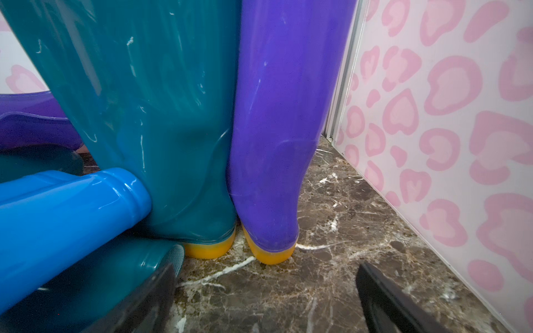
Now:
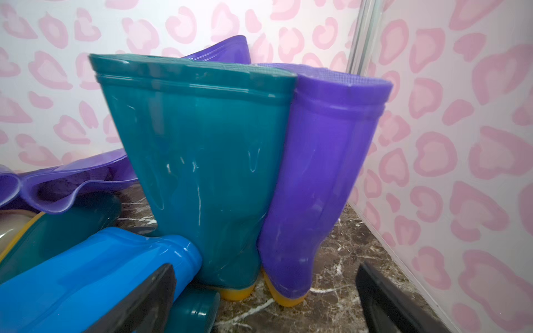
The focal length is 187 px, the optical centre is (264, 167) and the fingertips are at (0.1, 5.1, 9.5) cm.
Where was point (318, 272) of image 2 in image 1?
[309, 229]
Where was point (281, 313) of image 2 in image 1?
[263, 272]
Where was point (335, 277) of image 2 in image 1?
[329, 234]
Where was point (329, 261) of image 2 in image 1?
[322, 218]
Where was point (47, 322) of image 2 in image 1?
out of view
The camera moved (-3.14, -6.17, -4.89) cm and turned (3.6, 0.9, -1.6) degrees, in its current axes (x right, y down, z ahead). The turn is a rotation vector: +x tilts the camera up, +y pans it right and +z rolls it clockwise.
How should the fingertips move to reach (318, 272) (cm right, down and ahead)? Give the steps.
Same point in image 1: (309, 229)
Lens distortion: small, but non-square pixels can throw off triangulation
Estimated depth ≈ 30.2 cm
Right of the camera ≈ 8.8 cm
Down from the camera ≈ 15.9 cm
Offset = (right, down, depth) - fingertips = (8.8, 15.9, 30.2) - (0.1, 5.1, 9.5) = (8.7, 10.8, 20.7) cm
Would closing now pinch that exact spot? no
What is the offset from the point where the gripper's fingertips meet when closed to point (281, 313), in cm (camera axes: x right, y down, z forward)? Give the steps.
Same point in image 1: (263, 272)
Lens distortion: small, but non-square pixels can throw off triangulation
Estimated depth ≈ 25.3 cm
Right of the camera ≈ 2.4 cm
Down from the camera ≈ 18.6 cm
Offset = (right, down, depth) - fingertips = (2.4, 18.6, 25.3) - (0.1, 5.1, 9.5) = (2.3, 13.5, 15.8) cm
Would closing now pinch that exact spot? no
